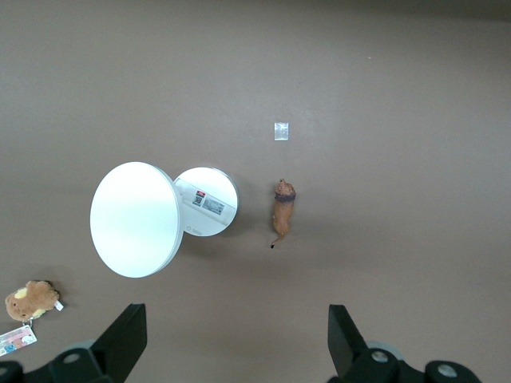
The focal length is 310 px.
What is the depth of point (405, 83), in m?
0.526
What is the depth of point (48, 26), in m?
0.519
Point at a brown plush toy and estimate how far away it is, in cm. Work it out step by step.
Pixel: (27, 303)
Endpoints: (23, 288), (41, 314)
Size in pixels = sqrt((41 - 23)^2 + (314 - 288)^2) = 32 px
Physical size: about 5.7 cm
Depth = focal length * physical size / size in pixels = 310 * 5.7 / 32 = 55.2 cm
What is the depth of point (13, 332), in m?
0.581
